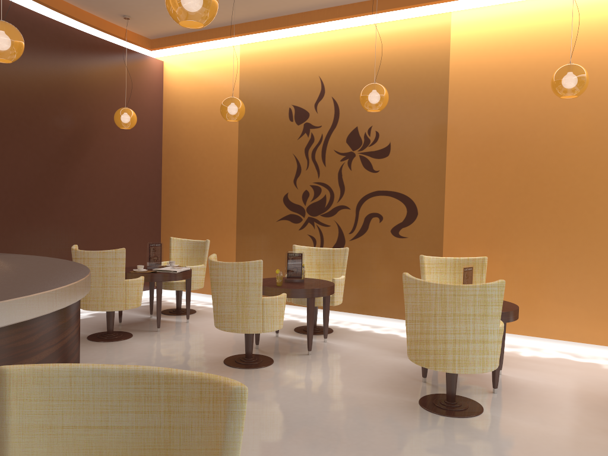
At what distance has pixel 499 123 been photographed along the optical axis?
6.07 metres

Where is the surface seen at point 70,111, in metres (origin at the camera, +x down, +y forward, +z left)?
(-1.55, 7.00, 3.10)

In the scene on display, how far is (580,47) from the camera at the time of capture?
565cm

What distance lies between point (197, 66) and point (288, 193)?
102 inches

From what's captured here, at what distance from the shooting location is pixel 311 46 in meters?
7.22

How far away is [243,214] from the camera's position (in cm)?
784

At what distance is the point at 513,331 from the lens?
6036 mm

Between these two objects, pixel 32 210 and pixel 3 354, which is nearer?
pixel 3 354

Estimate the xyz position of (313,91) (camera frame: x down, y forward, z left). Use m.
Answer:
(-1.88, 7.22, -0.13)

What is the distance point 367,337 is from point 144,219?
4162mm

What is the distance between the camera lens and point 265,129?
7.62m

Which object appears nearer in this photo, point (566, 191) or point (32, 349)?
point (32, 349)

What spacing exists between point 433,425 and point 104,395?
2697 millimetres

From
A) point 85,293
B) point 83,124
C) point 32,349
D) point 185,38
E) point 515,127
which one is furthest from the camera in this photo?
point 185,38

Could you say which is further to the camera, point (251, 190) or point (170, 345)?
point (251, 190)

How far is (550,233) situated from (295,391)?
136 inches

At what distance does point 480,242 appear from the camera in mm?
6194

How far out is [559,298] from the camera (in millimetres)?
5801

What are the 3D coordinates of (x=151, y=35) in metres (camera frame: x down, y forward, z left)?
(-2.88, 7.86, 2.28)

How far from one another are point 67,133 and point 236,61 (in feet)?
8.50

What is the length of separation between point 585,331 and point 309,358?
3.02m

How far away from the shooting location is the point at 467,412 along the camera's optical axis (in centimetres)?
387

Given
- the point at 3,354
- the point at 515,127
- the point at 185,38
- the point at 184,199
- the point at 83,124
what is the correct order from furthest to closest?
the point at 184,199 → the point at 185,38 → the point at 83,124 → the point at 515,127 → the point at 3,354
